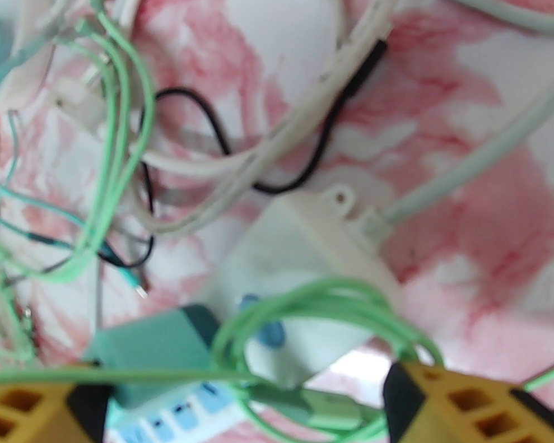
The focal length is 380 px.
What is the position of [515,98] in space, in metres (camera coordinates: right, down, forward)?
(0.079, -0.039, 0.097)

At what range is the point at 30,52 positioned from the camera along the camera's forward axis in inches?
7.10

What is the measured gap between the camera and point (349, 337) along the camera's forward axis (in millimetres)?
106

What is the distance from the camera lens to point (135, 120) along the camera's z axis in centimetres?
16.4

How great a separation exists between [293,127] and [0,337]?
444mm

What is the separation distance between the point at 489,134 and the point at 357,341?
7.8cm

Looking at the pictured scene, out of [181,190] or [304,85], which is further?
[181,190]

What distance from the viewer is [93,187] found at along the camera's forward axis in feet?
0.637

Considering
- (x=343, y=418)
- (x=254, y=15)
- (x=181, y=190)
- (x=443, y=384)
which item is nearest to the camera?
(x=443, y=384)

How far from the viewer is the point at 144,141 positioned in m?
0.151

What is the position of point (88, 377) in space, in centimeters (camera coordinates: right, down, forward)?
(-4.6, 3.9, 7.8)

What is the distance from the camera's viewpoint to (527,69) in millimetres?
93

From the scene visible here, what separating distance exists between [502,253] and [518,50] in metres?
0.068

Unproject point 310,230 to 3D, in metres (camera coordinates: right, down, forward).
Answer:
(0.010, 0.003, 0.107)

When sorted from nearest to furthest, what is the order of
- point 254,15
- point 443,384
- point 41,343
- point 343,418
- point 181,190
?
point 443,384 → point 343,418 → point 254,15 → point 181,190 → point 41,343

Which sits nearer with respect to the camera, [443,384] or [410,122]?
[443,384]

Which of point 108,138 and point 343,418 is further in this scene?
point 108,138

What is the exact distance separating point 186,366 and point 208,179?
8.1cm

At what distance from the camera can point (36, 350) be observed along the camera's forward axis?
28.1 centimetres

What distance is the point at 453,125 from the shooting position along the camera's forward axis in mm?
109

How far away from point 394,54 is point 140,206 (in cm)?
12.4

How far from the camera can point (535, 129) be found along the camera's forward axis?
96 mm

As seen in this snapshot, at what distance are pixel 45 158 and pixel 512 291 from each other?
0.272m
